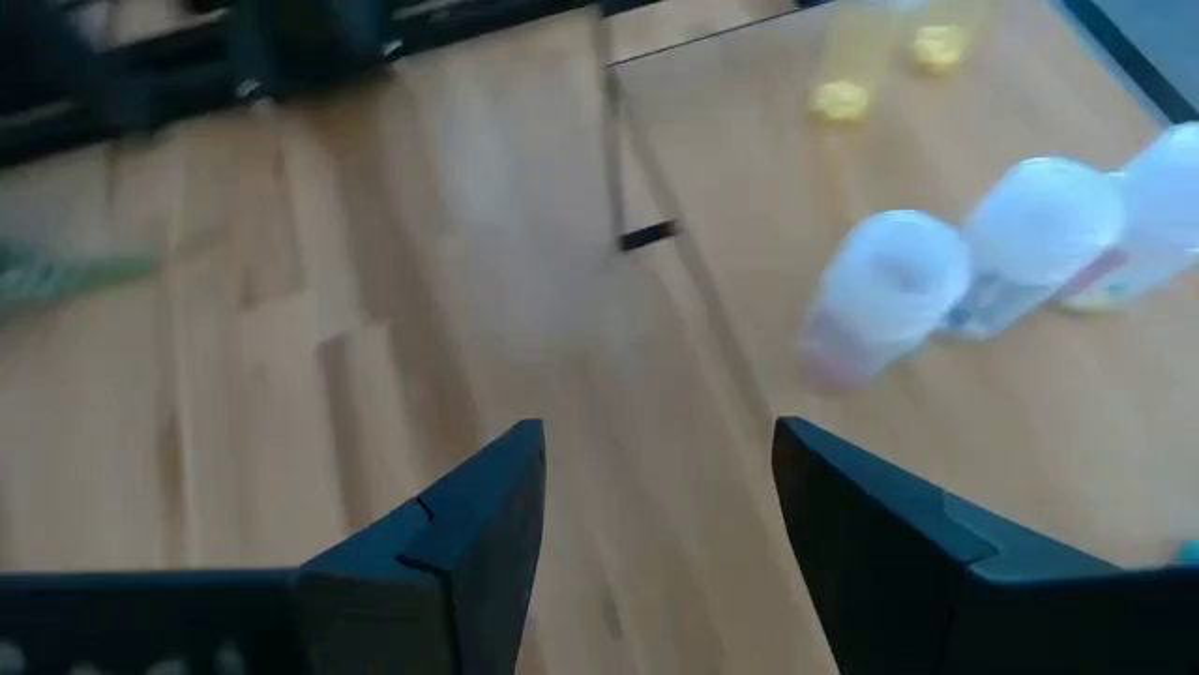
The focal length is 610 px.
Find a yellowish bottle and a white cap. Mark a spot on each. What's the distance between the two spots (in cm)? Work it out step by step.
Yellowish bottle: pixel (851, 55), depth ≈ 22.2 cm
White cap: pixel (1046, 222), depth ≈ 16.2 cm
Difference across the image ≈ 7.8 cm
Depth difference = 22.2 - 16.2 = 6.0 cm
Distance = sqrt(difference across the image^2 + depth difference^2) = sqrt(7.8^2 + 6.0^2) = 9.8 cm
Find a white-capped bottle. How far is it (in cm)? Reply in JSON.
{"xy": [1154, 252], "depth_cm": 17.9}
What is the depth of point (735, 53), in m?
0.266
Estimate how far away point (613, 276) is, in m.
0.392
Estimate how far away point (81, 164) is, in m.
0.446
